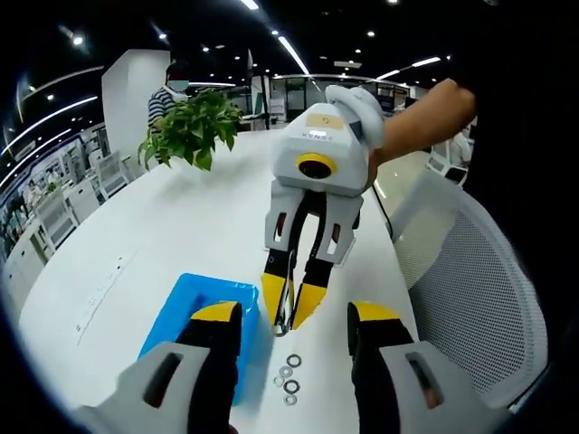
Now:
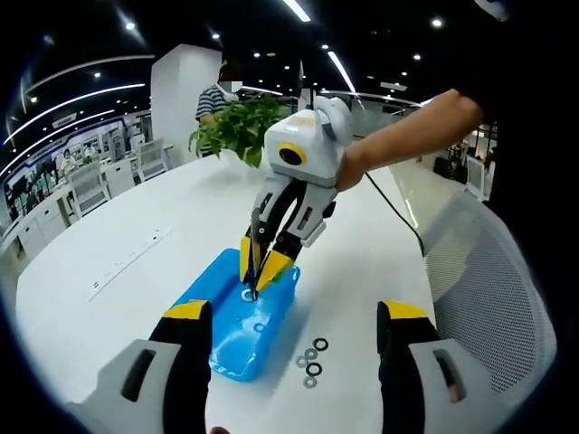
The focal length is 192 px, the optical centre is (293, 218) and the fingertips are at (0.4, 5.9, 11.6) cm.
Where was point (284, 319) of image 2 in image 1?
[254, 342]
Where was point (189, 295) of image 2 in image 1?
[161, 321]
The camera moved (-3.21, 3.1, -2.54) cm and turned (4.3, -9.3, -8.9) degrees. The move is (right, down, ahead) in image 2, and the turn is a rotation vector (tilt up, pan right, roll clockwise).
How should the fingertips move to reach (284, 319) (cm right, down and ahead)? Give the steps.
Same point in image 1: (254, 342)
Lens distortion: too large to triangulate
Depth by eye ≈ 23.3 cm
Right of the camera ≈ -1.2 cm
Down from the camera ≈ 13.7 cm
Offset = (right, down, depth) − fingertips = (-1.2, 13.7, 23.3) − (0.4, 5.9, 11.6) = (-1.6, 7.8, 11.7) cm
Between the fingers? no
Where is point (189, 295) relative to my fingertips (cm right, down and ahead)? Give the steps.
Same point in image 1: (161, 321)
Lens distortion: too large to triangulate
Depth by eye ≈ 20.4 cm
Right of the camera ≈ -13.3 cm
Down from the camera ≈ 9.8 cm
Offset = (right, down, depth) − fingertips = (-13.3, 9.8, 20.4) − (0.4, 5.9, 11.6) = (-13.7, 3.9, 8.8) cm
Between the fingers? no
